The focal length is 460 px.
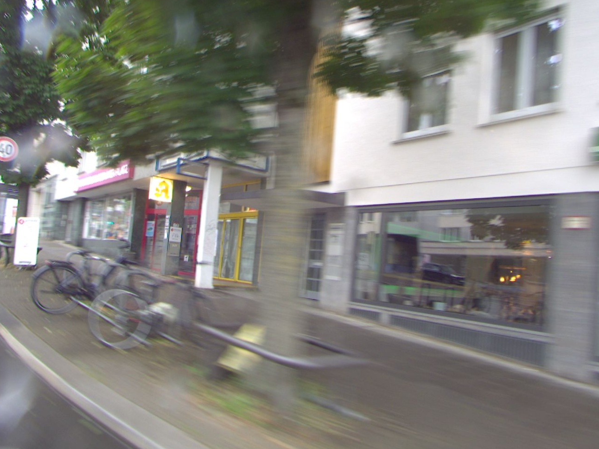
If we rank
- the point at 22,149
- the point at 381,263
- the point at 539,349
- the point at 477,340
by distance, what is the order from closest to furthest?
1. the point at 539,349
2. the point at 477,340
3. the point at 381,263
4. the point at 22,149

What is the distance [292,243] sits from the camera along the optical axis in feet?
13.9

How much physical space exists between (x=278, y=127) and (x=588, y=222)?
17.7 ft

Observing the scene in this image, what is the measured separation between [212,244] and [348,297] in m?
4.08

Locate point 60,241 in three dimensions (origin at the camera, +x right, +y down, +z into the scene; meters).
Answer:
(-13.82, 0.94, 25.66)

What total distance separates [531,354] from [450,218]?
3.29 metres

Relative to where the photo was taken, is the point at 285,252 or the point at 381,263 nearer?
the point at 285,252

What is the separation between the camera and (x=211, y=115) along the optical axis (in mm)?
4451

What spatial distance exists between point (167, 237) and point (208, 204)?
3.76m

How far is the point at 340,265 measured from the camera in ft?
35.9

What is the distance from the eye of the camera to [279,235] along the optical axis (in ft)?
14.0

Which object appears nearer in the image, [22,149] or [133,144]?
[133,144]

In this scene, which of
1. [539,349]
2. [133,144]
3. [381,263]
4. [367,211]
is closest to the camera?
[133,144]

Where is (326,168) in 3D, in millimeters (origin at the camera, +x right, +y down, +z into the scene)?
(671, -1342, 11623)

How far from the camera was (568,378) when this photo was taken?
7.07 meters

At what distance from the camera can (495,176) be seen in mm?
8353

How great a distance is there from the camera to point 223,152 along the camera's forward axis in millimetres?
4295

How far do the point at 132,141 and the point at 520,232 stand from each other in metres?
11.1

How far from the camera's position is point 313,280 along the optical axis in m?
12.1

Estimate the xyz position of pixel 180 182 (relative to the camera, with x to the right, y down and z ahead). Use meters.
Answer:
(-4.09, -1.37, 15.48)

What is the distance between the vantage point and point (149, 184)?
16.8 m

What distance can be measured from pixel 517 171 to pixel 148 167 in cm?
607

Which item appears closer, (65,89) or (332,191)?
(65,89)
